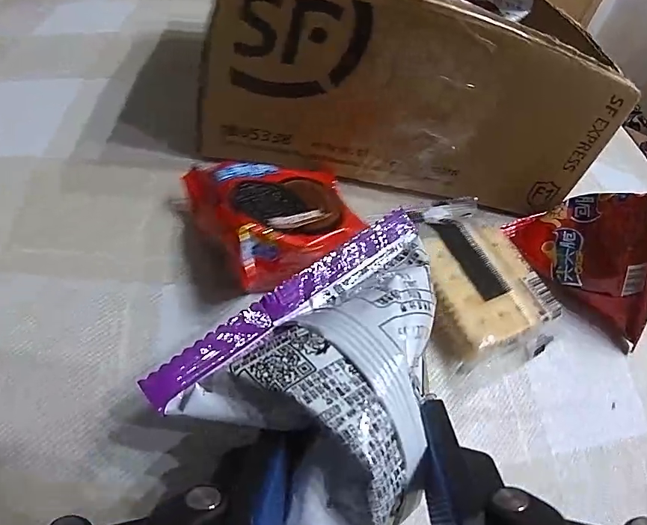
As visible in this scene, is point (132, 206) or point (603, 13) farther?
point (603, 13)

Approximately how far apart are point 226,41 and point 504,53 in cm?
11.2

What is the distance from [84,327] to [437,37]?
171mm

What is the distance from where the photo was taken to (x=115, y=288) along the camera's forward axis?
0.16m

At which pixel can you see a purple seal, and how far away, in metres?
[274, 310], 0.108 metres

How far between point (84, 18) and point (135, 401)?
1.040ft

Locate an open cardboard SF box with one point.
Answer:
[394,101]

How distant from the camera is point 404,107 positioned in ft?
0.62

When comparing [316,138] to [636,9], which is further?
[636,9]

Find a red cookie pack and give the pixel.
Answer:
(271, 220)

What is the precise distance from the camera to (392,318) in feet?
0.35

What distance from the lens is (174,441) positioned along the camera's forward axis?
0.428ft

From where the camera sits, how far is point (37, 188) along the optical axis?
7.07 inches

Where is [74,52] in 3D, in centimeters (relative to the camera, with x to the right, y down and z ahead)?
(-17.3, -14.5, 25.8)

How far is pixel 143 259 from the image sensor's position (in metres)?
0.17

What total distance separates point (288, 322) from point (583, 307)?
0.18 metres

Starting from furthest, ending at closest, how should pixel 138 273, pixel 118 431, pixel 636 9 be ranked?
pixel 636 9 → pixel 138 273 → pixel 118 431

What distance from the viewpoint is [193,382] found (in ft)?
0.31

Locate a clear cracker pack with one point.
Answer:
(484,288)

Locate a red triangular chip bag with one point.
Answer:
(603,258)

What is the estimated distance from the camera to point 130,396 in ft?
0.45

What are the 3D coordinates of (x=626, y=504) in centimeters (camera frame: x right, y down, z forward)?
(13.3, 10.7, 15.0)
